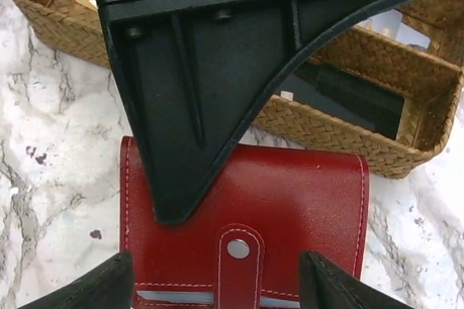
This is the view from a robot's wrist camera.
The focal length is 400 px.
Prompt: Determine the axial distance between the fingertips and the red card holder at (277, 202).
Response: 2.8 cm

Prompt: How far do I shift left or right to line up with the red card holder?
Response: 2.5 cm right

